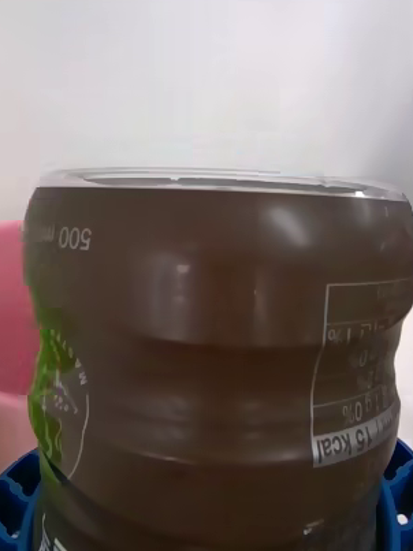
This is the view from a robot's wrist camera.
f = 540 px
Camera-wise, point (177, 78) or point (261, 122), which is closer?
1: point (261, 122) 2: point (177, 78)
2
depth from camera for point (311, 29)
1: 30.0 centimetres 2: 60.9 centimetres 3: 14.7 centimetres
2
Find the real distance, not the image one, between point (410, 60) and point (177, 78).
1: 7.4 centimetres 2: 26.1 centimetres 3: 48.8 centimetres 4: 13.9 centimetres
3
Estimate the true distance between point (66, 73) and point (250, 112).
1: 3.5 centimetres 2: 25.2 centimetres 3: 13.0 centimetres 4: 6.7 centimetres
2
What distance is point (410, 60) from the camera at?
1: 156.4 centimetres 2: 82.0 centimetres
2
Say which is more distant from the camera: point (66, 73) or point (233, 137).
1: point (66, 73) 2: point (233, 137)
2
distance camera point (250, 112)
1: 20.1 centimetres 2: 61.4 centimetres 3: 11.5 centimetres 4: 35.1 centimetres
2
